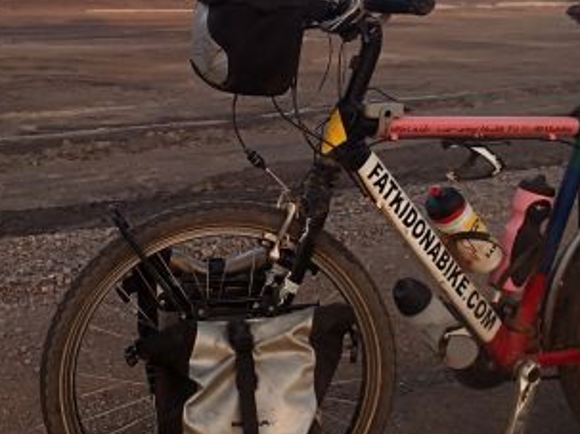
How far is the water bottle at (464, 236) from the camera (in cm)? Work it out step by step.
Edges: (431, 186), (493, 275)
Physical span: about 34.1 cm
Apparent span = sqrt((493 - 431)^2 + (275 - 186)^2) = 108 px
Focal length: about 1100 px
Depth = focal length * physical span / apparent span = 1100 * 34.1 / 108 = 347.3 cm
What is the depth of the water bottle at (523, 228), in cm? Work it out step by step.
Edges: (541, 174), (505, 296)
Physical span: about 41.7 cm
Apparent span = sqrt((541 - 505)^2 + (296 - 174)^2) = 127 px
Depth = focal length * physical span / apparent span = 1100 * 41.7 / 127 = 361.2 cm
